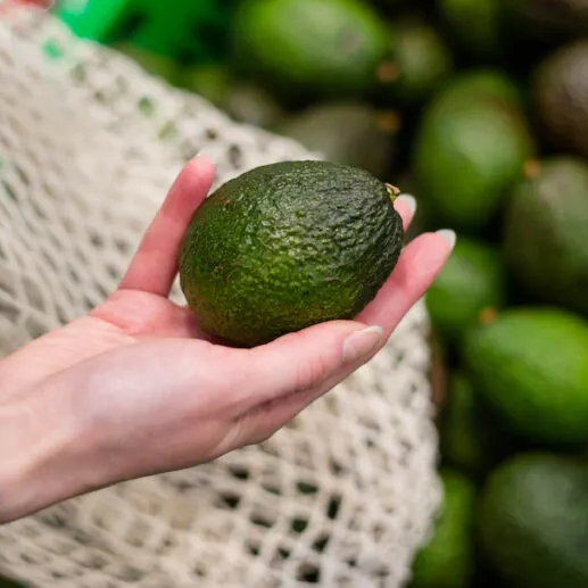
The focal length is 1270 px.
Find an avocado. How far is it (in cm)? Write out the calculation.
Pixel: (287, 249)
Edges: (184, 291), (394, 207)
Span in the image = √((394 − 184)² + (291 − 207)²) = 226 px
Real span ≈ 8.8 cm
Distance = focal length × real span ÷ span in the image = 1270 × 8.8 ÷ 226 = 49.5 cm
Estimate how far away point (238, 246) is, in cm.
48.9
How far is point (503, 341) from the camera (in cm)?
66.1
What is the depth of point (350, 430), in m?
0.623
